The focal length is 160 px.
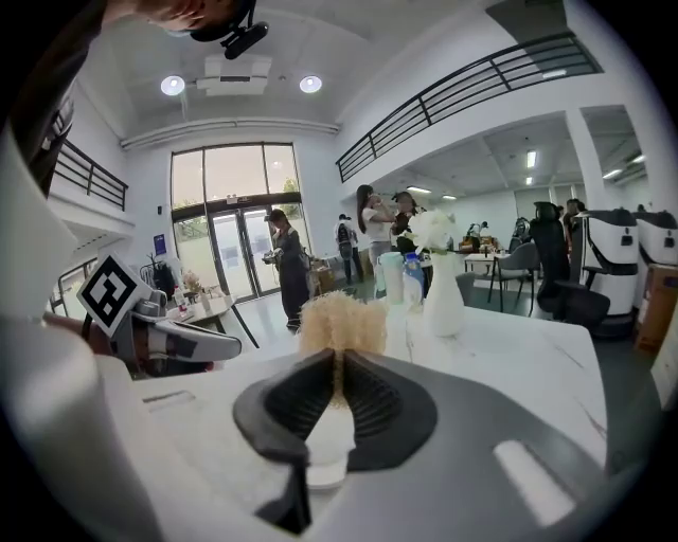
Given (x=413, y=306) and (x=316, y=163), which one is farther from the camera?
(x=316, y=163)

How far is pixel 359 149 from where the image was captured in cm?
364.9

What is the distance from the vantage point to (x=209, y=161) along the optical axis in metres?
2.998

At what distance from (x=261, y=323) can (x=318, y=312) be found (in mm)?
2834

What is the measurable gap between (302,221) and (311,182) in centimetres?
116.9

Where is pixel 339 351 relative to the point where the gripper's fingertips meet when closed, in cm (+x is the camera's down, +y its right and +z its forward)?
(0.7, 0.7, 0.1)

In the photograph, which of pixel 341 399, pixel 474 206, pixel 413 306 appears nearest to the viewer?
pixel 341 399

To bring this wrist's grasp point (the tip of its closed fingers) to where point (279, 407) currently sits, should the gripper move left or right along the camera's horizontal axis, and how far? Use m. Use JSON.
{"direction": "left", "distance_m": 0.021}

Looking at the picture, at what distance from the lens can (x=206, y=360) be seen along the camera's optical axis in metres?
0.129

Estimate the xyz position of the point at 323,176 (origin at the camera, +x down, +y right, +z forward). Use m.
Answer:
(-2.780, -0.474, 4.346)

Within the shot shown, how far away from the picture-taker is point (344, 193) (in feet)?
15.046

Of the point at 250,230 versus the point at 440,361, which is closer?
the point at 440,361

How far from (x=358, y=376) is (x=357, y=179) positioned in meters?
4.709

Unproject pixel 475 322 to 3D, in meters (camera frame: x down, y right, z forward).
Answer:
(0.150, 0.382, 0.357)

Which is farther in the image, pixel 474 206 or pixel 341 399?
pixel 474 206

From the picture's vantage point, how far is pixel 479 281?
238.1 cm

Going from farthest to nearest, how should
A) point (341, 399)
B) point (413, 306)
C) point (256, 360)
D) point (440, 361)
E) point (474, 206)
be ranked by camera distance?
point (474, 206) > point (413, 306) > point (256, 360) > point (440, 361) > point (341, 399)

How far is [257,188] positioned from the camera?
12.271ft

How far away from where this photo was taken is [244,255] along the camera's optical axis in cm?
372.5

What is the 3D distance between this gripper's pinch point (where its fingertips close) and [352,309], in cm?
3.2

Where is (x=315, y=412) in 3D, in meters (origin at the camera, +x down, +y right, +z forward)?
(0.089, -0.015, 0.079)

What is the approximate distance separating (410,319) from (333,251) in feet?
13.665

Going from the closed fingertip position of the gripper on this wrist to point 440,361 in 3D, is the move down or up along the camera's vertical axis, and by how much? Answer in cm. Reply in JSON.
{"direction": "down", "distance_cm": 14.1}

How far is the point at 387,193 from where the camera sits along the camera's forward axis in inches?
184.48

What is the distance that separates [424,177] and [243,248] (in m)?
5.111

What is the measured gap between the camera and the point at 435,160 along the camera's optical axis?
264.1 cm

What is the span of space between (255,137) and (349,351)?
5.544m
